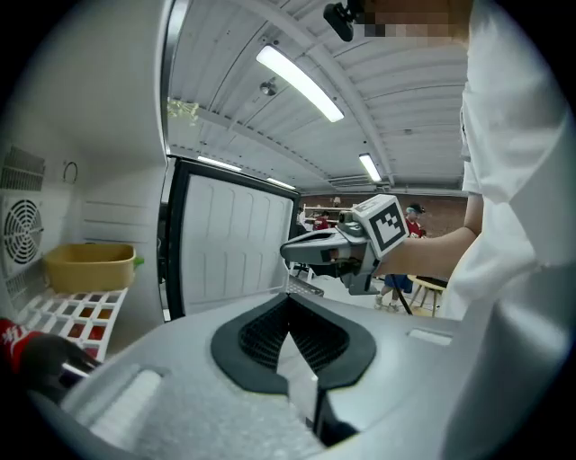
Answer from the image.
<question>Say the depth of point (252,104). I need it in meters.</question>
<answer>1.48 m.</answer>
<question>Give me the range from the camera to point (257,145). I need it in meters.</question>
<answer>2.99 m.</answer>
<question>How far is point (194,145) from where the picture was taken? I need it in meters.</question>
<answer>2.95 m.</answer>
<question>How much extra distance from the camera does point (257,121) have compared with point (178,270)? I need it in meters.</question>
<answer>1.84 m.</answer>
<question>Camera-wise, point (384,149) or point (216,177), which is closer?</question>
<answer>Point (216,177).</answer>
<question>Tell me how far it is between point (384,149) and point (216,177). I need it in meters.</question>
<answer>3.18 m.</answer>
